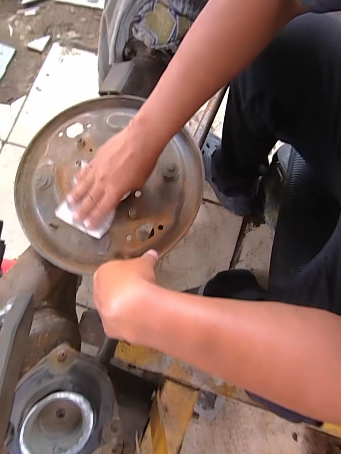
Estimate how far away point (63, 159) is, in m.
0.394
